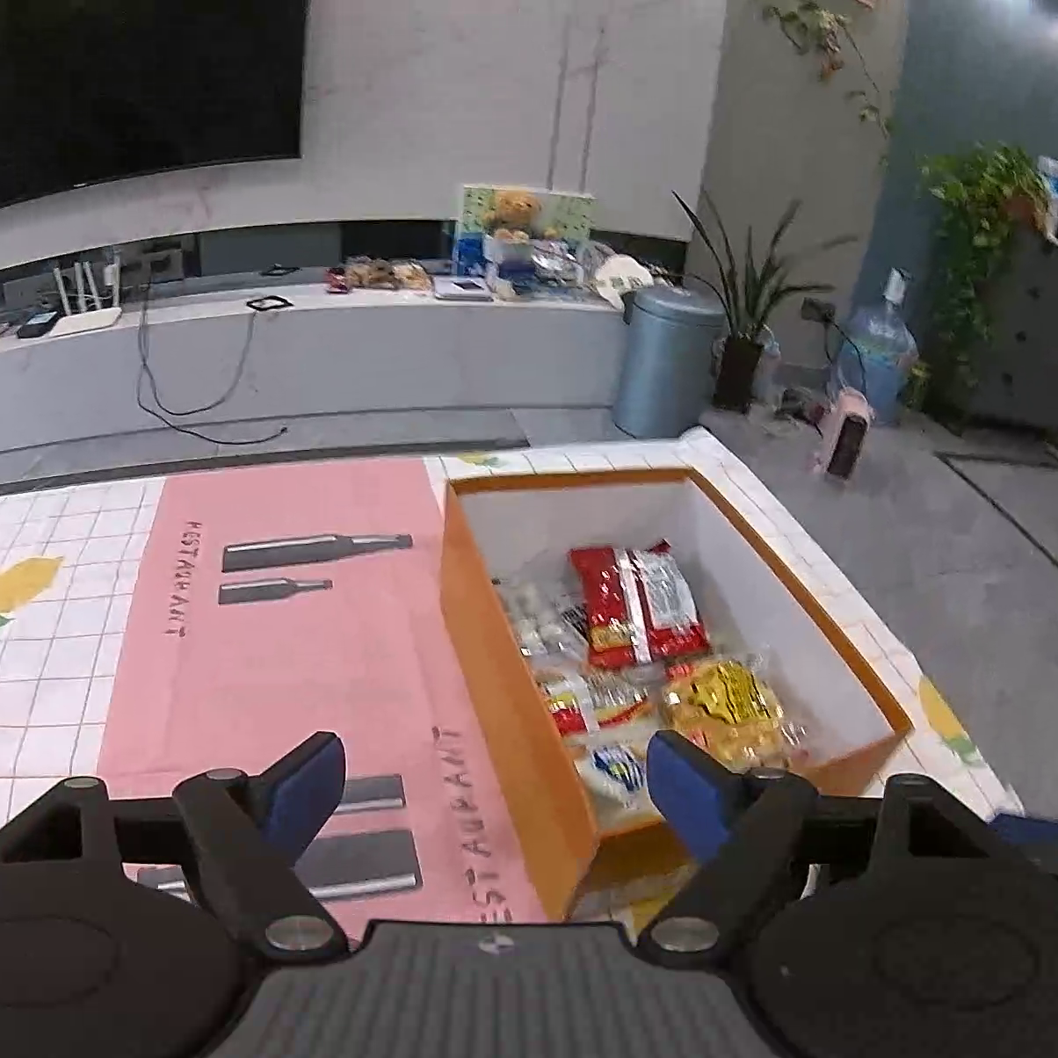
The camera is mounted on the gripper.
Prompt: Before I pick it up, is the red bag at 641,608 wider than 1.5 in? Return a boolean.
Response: true

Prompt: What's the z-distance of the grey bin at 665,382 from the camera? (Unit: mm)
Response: The camera is 1576 mm from the grey bin at 665,382.

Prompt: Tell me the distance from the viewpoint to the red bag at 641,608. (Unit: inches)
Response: Around 19 in.

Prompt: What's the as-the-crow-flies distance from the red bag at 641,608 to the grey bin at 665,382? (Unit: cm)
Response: Roughly 126 cm.

